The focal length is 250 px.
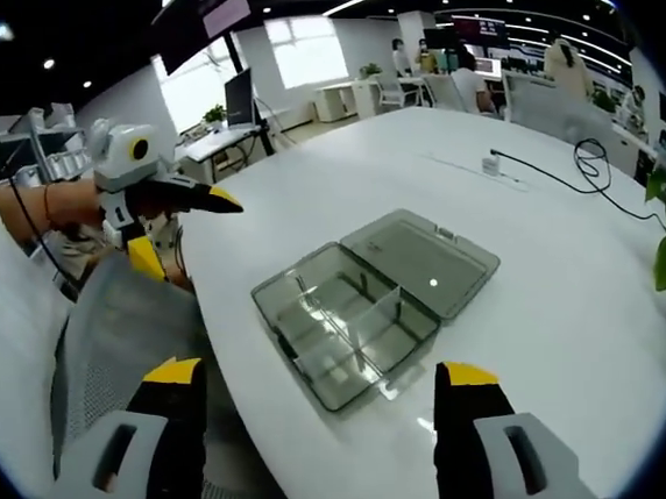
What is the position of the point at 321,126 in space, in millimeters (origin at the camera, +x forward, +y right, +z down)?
(4469, -198, -2464)

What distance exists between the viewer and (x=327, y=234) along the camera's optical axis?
15.34 inches

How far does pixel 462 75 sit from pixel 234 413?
7.663ft

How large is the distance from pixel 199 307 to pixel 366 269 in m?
0.266

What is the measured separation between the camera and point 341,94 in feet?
14.106

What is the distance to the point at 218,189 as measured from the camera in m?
0.279

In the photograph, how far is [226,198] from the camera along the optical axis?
0.273 m

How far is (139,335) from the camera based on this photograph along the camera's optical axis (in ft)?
0.659

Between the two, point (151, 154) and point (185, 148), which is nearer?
point (151, 154)

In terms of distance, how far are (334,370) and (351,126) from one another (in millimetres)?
960

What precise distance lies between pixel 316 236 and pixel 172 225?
8.742 ft

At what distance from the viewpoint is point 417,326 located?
218 mm

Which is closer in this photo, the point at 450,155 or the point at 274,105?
the point at 450,155

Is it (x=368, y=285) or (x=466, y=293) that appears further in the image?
(x=368, y=285)

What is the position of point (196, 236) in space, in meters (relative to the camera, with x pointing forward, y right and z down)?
(0.496, -0.309, -0.031)

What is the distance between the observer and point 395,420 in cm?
16.9

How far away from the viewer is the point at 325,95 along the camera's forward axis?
415.5cm
